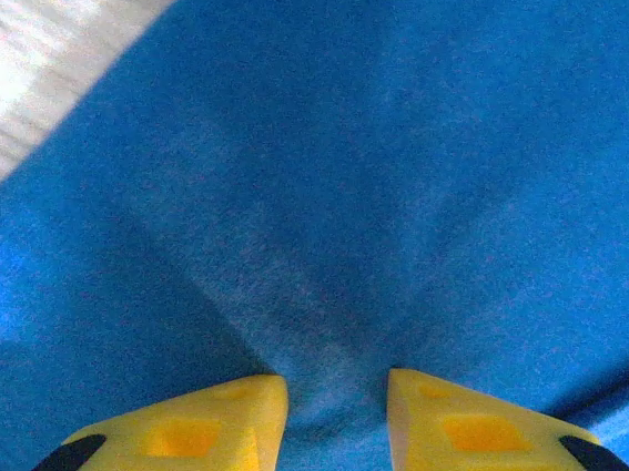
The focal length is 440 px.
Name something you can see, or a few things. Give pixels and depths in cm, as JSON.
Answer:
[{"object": "blue t-shirt", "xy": [386, 185], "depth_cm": 7.2}]

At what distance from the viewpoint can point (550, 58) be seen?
0.213 ft

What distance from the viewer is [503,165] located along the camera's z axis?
7.2 centimetres

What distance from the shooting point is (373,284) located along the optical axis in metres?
0.081

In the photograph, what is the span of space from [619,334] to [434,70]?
0.252 ft

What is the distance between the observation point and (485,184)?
73 mm

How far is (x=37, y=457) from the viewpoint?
9.5 centimetres

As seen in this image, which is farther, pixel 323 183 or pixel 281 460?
pixel 281 460

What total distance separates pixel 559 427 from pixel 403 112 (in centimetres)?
5.4

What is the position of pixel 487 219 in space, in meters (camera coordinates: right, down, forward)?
(0.031, -0.003, 0.077)

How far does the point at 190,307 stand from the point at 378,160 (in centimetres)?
4.2

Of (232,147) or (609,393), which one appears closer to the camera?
(232,147)

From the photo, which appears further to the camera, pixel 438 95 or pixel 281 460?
pixel 281 460

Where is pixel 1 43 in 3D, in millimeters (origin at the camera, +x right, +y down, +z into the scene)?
(-40, -25, 56)

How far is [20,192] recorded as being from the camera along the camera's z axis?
0.066m

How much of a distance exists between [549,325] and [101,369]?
9.3 centimetres

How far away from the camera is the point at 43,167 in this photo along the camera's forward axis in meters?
0.065

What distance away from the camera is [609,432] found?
112mm
